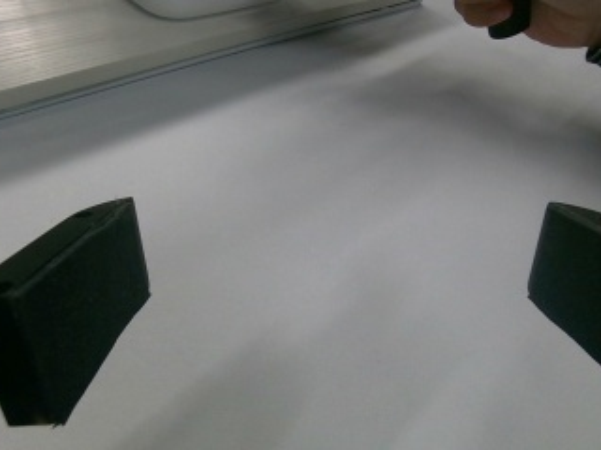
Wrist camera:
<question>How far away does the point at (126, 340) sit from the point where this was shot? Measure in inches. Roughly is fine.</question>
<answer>5</answer>
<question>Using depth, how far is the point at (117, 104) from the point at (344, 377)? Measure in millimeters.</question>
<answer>182</answer>
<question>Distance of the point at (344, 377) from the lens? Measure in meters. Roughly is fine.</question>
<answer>0.14</answer>
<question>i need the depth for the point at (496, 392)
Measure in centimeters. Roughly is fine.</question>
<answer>14</answer>
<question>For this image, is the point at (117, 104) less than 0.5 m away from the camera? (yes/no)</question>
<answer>Yes.</answer>
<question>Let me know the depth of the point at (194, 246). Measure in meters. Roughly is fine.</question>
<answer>0.17</answer>
